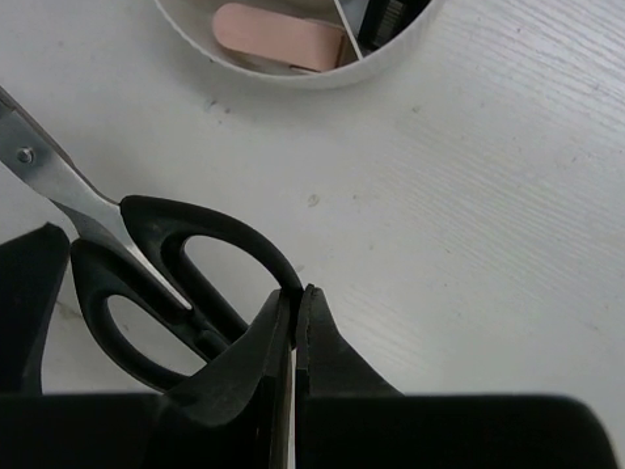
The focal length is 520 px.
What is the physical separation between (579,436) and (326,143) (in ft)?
0.975

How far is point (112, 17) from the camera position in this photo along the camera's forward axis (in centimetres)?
32.8

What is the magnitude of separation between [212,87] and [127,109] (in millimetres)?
60

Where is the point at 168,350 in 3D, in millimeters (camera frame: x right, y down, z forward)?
(-102, 82, 368)

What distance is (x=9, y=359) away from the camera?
20.2 centimetres

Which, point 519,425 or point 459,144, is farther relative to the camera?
point 459,144

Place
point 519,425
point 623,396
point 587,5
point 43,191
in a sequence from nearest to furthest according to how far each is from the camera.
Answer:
point 519,425
point 43,191
point 587,5
point 623,396

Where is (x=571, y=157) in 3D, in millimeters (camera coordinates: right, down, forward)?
(151, -45, 297)

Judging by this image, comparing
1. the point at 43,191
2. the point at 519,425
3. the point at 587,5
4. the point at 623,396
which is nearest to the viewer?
the point at 519,425

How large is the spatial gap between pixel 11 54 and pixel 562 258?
0.380m

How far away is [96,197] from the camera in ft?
0.435

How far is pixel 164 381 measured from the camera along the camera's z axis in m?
0.159

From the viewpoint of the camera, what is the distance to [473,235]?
31.6cm

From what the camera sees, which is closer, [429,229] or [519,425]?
[519,425]

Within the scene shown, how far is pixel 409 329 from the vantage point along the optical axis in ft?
1.098

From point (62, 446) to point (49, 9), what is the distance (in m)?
0.375

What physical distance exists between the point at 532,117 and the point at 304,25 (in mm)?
143

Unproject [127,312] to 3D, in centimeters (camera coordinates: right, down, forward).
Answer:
(-13.1, 5.5, 36.8)

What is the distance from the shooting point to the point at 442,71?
0.300 m

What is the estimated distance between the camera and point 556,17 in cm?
28.4

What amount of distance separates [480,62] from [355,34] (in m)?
0.079

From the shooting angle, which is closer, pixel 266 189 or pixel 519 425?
pixel 519 425

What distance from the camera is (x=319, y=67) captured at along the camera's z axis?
0.838 feet
